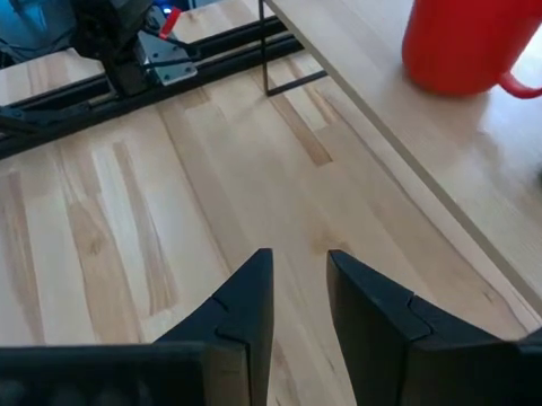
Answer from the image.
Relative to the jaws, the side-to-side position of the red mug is 12.0 centimeters to the right.
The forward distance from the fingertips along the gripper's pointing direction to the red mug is 17.5 centimeters.
